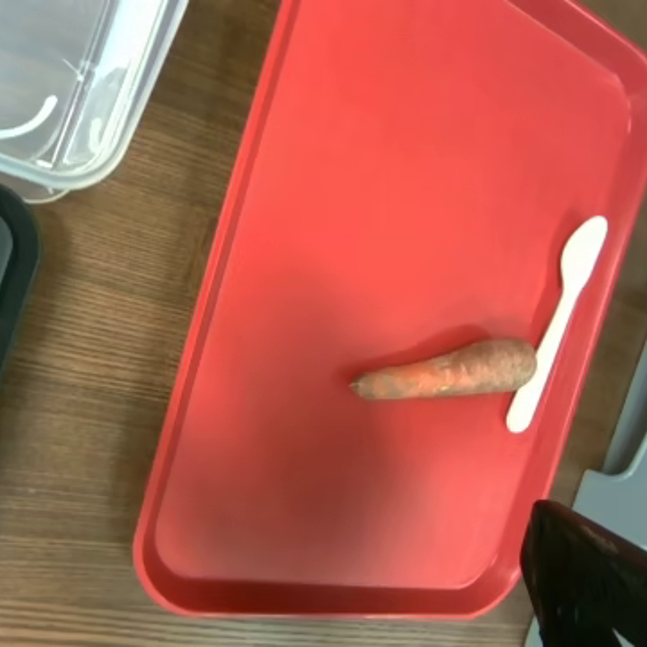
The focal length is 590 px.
> If this photo were mirrored horizontally, on which side of the gripper would the orange carrot appear, right or left?
Left
> If the red tray near (453, 132) had to be moved to sit on the centre marker, should it go right or left?
Left
> In the camera's view, would moving the gripper a little to the right bring it sideways nearer to the orange carrot?
Yes
